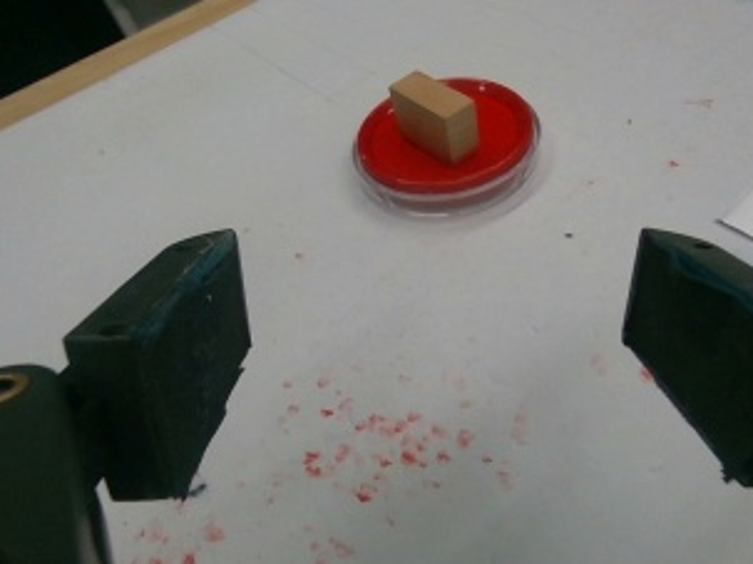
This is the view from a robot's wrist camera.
distance camera the small wood block
205 mm
What width must the gripper clear to close on the small wood block?
26 mm
I'd like the real length of the small wood block, please.
42 mm
